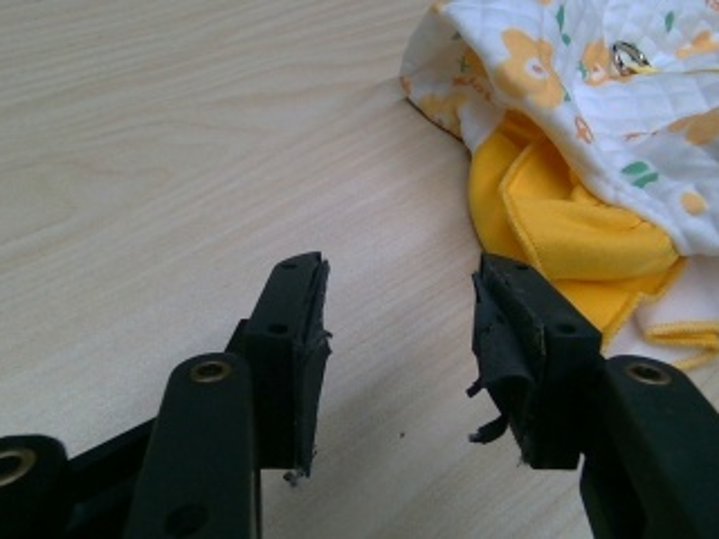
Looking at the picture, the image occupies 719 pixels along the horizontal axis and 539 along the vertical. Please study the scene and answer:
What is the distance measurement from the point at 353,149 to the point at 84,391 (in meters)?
0.118

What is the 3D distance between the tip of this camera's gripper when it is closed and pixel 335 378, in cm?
3.4

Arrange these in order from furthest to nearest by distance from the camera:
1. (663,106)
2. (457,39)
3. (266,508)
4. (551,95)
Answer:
(663,106) → (457,39) → (551,95) → (266,508)

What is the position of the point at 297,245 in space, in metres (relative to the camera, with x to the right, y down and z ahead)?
(-0.020, -0.007, 0.154)

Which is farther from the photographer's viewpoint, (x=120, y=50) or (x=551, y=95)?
(x=120, y=50)

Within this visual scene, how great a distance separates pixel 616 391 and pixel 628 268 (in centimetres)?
8.6

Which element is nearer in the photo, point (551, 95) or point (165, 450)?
point (165, 450)

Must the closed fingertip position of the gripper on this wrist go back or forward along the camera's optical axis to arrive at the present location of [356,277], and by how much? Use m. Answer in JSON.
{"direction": "forward", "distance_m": 0.038}

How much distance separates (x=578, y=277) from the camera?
146 millimetres

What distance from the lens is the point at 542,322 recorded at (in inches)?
3.00

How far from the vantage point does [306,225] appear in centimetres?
15.9

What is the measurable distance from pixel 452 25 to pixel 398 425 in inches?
4.98

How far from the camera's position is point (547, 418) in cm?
7.5

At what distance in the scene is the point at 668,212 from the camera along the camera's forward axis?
0.140 metres

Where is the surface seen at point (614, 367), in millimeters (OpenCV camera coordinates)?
(37, 14, 71)

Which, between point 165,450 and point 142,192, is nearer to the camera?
point 165,450

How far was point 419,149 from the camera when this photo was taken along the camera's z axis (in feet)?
0.613

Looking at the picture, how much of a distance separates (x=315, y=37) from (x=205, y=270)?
0.437 feet

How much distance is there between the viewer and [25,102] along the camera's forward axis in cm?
17.4

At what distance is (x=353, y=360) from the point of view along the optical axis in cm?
13.5

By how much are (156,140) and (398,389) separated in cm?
12.1

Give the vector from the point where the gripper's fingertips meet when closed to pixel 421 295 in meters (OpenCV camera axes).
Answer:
(0.009, 0.002, 0.038)

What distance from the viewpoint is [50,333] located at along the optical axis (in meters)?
0.128

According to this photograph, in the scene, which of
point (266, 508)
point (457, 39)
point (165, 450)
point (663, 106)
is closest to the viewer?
point (165, 450)

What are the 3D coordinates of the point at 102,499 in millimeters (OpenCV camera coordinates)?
(-33, 30, 62)

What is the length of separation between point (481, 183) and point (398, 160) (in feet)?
0.108

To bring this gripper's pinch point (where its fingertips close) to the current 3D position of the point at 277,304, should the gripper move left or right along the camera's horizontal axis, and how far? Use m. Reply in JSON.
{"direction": "left", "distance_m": 0.024}
